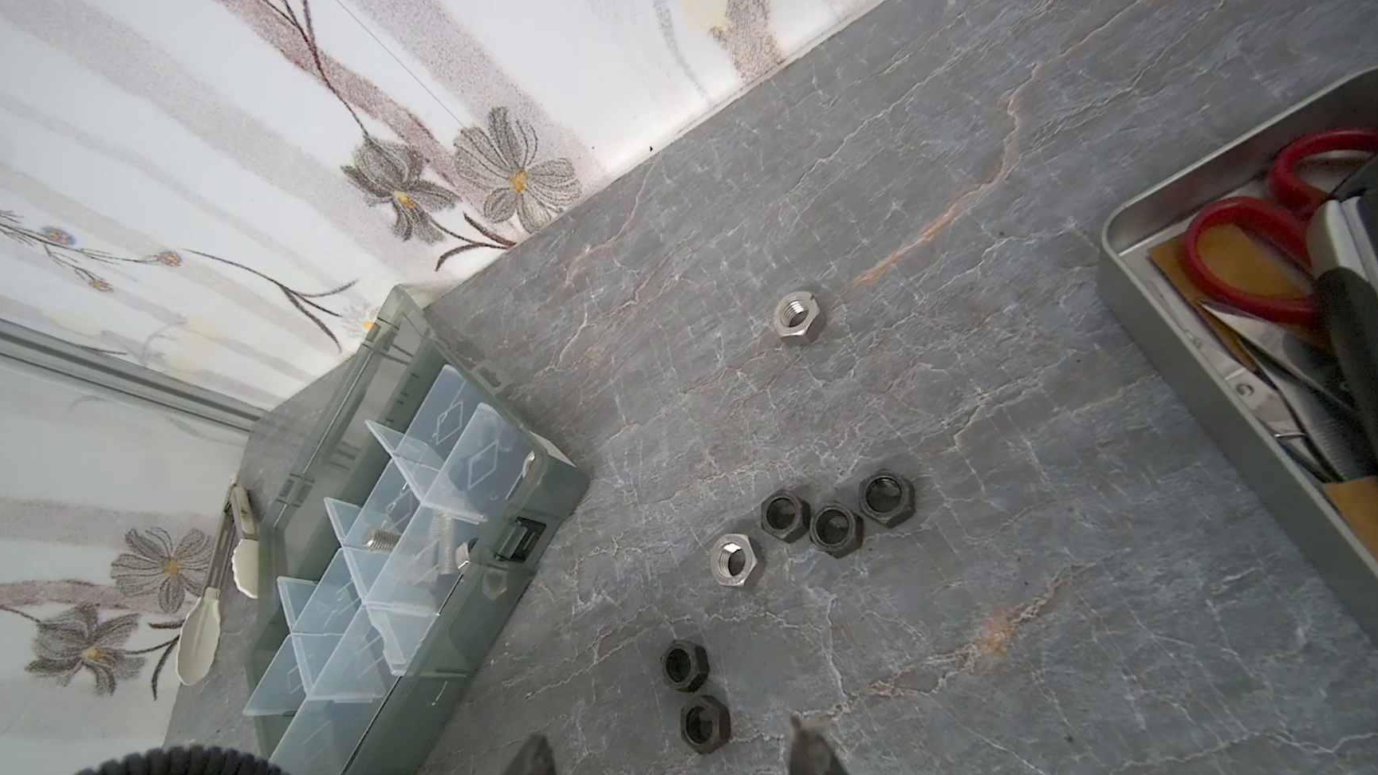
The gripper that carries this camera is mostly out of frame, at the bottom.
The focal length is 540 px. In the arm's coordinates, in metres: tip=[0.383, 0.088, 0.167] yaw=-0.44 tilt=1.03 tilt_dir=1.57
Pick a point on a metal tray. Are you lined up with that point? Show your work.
Metal tray: at (1127, 273)
Going straight down, the gripper lands at: (898, 737)
Gap right in the picture ≈ 0.107 m
Gap up in the picture ≈ 0.136 m
Picture right, in the arm's axes = (cos(yaw), sin(yaw)) = (cos(-0.44), sin(-0.44)) = (0.905, -0.426)
Picture up, in the arm's axes = (-sin(yaw), cos(yaw)) = (0.426, 0.905)
Move = gap right · picture right + gap up · picture up = 0.107 · (0.905, -0.426) + 0.136 · (0.426, 0.905) = (0.155, 0.077) m
New position = tip + move = (0.383, 0.088) + (0.155, 0.077) = (0.538, 0.165) m
Distance to move = √(0.155² + 0.077²) = 0.173 m
Lined up (within 0.02 m)? 0.173 ≥ 0.02, so no
